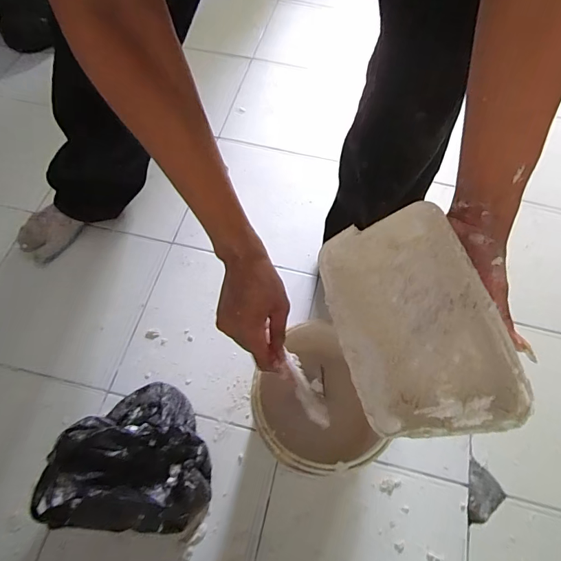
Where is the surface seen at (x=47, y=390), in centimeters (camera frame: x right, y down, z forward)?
(-39.2, 18.6, 65.1)

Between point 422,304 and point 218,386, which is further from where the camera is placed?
point 218,386

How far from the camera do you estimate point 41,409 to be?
2.097 ft

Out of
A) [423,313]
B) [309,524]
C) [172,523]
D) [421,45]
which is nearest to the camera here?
[423,313]

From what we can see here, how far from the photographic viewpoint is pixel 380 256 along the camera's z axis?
0.366 m

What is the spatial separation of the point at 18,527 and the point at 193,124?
632 mm

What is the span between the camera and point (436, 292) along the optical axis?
0.344 meters

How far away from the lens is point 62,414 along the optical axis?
632mm

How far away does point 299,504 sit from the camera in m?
0.596

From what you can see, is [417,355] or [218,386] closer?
[417,355]

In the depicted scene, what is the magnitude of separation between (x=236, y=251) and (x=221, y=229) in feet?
0.086

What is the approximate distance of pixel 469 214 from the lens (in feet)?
1.092

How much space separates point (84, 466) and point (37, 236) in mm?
447

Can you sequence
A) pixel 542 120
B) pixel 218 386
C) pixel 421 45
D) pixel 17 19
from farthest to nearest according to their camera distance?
pixel 17 19
pixel 218 386
pixel 421 45
pixel 542 120

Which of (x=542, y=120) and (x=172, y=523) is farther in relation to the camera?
(x=172, y=523)

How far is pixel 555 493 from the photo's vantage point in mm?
618

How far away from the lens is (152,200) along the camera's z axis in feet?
2.600

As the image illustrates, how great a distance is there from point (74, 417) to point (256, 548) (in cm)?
35.1

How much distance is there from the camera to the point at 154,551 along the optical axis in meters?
0.549

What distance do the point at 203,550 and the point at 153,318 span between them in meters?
0.377

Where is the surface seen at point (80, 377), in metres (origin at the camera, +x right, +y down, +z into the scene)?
(-0.338, 0.163, 0.654)

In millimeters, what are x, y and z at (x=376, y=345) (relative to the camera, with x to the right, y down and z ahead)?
(88, 60, 355)

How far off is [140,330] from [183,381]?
126 mm
